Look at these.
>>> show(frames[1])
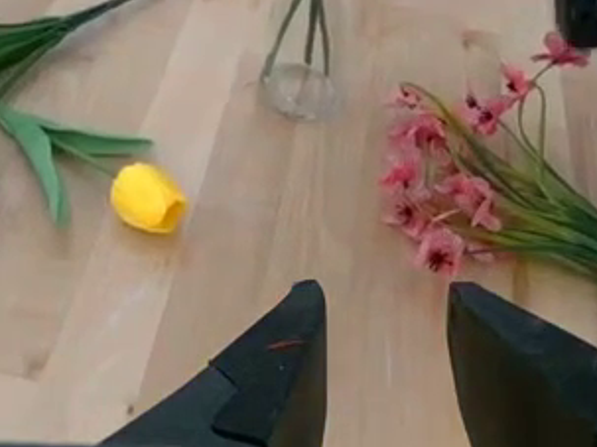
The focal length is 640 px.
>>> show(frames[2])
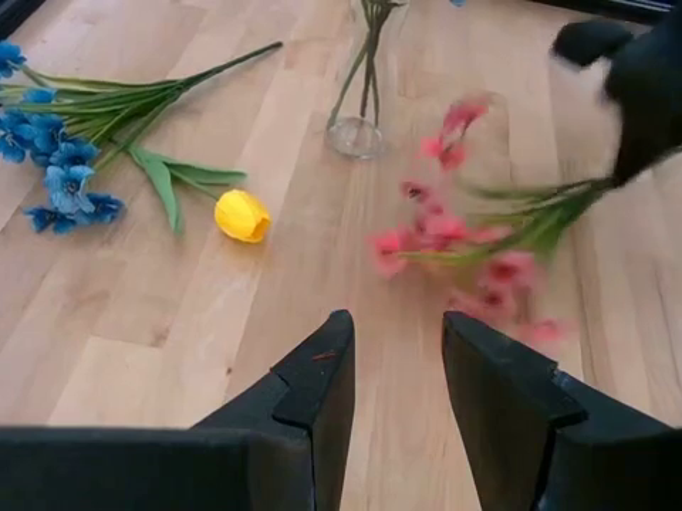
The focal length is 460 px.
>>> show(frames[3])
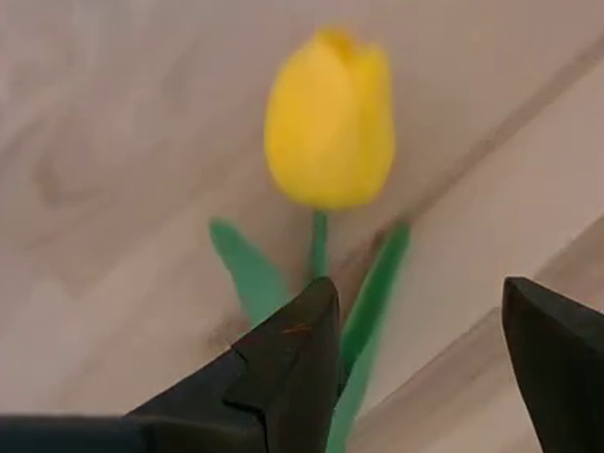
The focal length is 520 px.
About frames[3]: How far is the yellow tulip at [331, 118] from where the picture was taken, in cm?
It's 12.9 cm away.
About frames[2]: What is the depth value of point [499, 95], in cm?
Depth: 47.3 cm.
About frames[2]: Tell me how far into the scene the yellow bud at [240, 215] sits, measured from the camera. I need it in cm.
Looks like 32.6 cm.
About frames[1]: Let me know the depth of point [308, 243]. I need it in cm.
The camera is 37.0 cm from point [308, 243].
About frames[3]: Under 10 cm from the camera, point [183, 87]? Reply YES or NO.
NO
